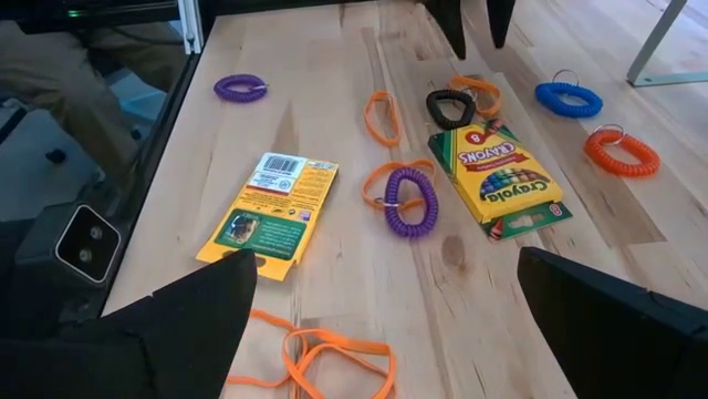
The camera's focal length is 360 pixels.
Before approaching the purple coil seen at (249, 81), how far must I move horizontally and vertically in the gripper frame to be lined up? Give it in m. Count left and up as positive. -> 0.139, 0.037
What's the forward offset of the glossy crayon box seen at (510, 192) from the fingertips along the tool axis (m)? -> 0.167
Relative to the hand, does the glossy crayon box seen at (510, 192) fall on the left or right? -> right
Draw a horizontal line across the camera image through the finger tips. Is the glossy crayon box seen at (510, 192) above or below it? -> above
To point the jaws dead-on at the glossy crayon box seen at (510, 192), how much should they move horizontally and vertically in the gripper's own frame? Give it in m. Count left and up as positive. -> -0.105, -0.038
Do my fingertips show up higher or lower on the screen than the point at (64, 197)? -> lower
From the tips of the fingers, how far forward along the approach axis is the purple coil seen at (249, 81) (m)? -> 0.329
